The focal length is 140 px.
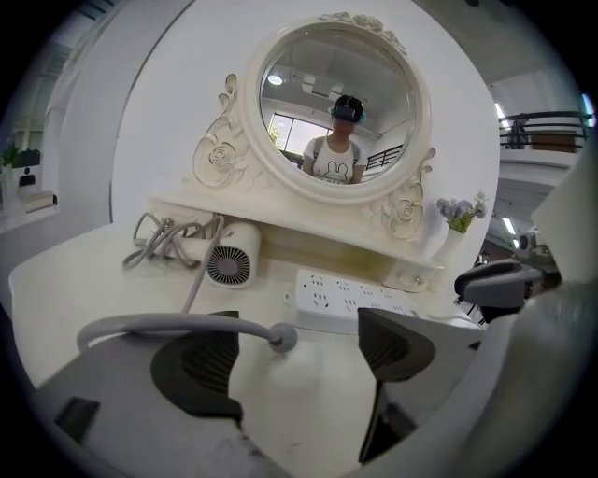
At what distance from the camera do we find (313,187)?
31.7 cm

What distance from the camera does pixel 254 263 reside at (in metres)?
0.17

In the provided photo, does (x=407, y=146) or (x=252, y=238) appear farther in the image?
(x=407, y=146)

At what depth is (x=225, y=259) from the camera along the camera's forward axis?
15.7cm

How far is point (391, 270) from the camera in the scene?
287mm

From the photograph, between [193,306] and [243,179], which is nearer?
[193,306]

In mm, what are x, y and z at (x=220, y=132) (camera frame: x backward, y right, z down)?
(-269, -190, -261)

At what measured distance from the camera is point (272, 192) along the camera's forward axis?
0.33 metres

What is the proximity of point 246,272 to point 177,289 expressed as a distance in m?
0.09

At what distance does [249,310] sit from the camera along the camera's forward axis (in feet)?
0.50

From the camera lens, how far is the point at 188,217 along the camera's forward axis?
21.2 cm

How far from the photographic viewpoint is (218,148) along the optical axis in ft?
0.90

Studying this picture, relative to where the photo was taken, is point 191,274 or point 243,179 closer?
point 191,274

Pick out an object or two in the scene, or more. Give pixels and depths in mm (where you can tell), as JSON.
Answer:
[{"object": "plug", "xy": [277, 335]}, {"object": "shelf", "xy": [307, 230], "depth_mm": 243}]

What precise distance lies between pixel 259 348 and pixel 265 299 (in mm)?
72

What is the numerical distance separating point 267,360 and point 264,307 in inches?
2.68

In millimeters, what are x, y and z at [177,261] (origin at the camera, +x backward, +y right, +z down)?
(-178, -190, 36)

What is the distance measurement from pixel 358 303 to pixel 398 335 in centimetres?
11.5
